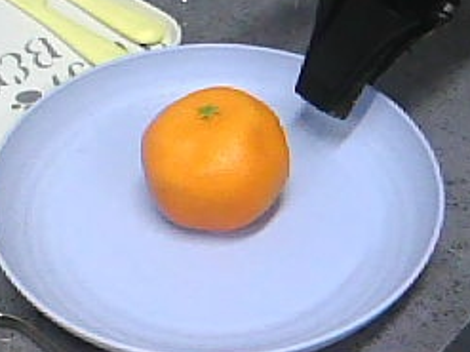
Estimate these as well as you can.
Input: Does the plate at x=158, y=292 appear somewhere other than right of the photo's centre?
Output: Yes
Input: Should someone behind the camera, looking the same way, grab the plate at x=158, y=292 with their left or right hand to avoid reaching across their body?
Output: Left
